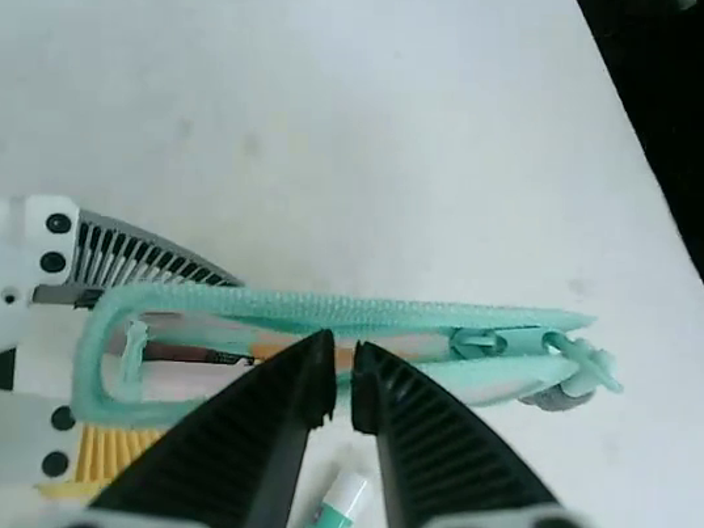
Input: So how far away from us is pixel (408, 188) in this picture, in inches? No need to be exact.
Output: Approximately 13 inches
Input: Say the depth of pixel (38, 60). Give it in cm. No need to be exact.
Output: Approximately 28 centimeters
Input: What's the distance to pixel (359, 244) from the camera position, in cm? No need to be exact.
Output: Approximately 31 centimeters
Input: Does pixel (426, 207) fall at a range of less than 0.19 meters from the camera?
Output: No
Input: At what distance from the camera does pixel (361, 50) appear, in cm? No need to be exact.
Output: Approximately 32 centimeters
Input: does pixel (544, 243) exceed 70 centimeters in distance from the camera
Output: No
